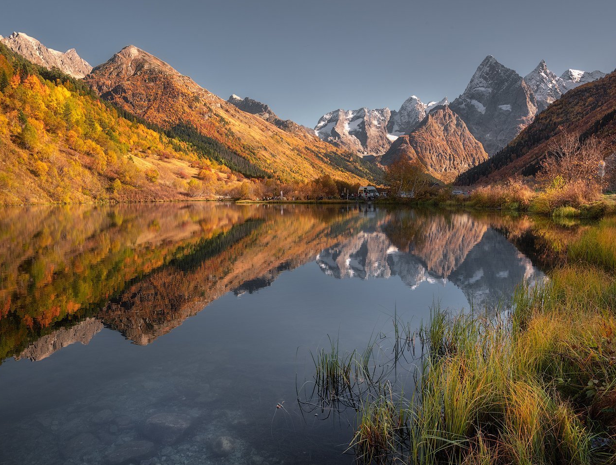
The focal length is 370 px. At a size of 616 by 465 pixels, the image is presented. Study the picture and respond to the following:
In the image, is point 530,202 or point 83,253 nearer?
point 83,253

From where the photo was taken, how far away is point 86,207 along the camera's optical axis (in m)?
73.3

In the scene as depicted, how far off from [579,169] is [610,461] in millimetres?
62791

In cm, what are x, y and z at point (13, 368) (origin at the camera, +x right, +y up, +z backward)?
(-699, -322, -849)

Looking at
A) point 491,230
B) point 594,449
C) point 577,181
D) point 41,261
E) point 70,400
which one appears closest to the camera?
point 594,449

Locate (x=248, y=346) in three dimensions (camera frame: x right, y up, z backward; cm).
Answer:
(-167, -318, -1018)

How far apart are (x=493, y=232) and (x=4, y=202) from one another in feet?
264

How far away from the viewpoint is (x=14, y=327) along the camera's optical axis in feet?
35.3

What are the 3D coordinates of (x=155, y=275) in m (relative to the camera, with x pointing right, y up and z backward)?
(-7.71, -2.16, -18.25)

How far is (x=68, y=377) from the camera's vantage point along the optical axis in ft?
27.0

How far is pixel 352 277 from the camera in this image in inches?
787

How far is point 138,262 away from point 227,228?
21.0m

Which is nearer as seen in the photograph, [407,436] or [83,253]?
[407,436]

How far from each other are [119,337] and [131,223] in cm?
3622

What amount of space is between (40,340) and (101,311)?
8.54 feet

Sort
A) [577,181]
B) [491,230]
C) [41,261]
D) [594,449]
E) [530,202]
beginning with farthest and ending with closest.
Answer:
[530,202] > [577,181] > [491,230] > [41,261] > [594,449]

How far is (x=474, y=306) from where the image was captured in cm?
1356

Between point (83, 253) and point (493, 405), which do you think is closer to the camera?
point (493, 405)

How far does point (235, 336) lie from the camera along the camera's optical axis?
1104 centimetres

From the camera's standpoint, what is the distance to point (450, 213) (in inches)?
2760

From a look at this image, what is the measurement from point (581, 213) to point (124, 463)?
5267 cm

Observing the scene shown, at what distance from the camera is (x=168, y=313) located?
12.9 meters

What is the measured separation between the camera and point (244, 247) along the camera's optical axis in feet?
93.5
